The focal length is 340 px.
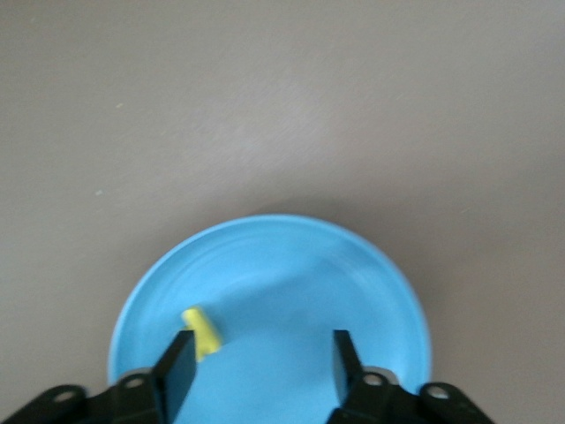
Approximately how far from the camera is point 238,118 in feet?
0.728

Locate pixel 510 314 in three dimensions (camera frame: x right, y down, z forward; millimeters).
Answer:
(165, 72, 248)

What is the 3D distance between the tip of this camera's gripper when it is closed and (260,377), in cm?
8.4

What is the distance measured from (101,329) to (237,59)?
0.201 meters

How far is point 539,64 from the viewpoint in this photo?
0.230 meters

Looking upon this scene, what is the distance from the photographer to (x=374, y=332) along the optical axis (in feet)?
0.763

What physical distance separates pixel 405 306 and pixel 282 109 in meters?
0.152

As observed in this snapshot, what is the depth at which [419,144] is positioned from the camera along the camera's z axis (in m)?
0.231

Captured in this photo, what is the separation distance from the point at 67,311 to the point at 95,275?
3.2 centimetres

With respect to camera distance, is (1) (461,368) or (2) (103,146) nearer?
(2) (103,146)

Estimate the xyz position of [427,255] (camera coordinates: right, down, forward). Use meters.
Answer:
(0.100, 0.028, 0.239)

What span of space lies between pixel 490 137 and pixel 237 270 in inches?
7.64

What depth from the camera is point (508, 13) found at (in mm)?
225

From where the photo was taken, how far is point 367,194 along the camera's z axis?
0.232 metres

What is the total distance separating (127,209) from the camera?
22.3cm

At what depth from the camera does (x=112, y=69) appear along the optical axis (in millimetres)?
214

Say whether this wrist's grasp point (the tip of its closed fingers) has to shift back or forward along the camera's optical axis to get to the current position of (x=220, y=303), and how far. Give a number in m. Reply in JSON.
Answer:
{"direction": "forward", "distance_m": 0.062}

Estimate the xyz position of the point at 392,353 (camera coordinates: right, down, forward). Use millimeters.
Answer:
(73, 94, 232)

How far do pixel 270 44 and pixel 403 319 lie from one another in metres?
0.199

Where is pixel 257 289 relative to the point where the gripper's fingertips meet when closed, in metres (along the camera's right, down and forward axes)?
(-0.008, -0.014, 0.063)

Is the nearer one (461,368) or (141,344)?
(141,344)

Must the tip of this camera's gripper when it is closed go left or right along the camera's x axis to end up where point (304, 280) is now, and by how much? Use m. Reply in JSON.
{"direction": "right", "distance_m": 0.023}

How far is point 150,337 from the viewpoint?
0.218 meters

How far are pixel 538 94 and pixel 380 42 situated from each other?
0.377 ft
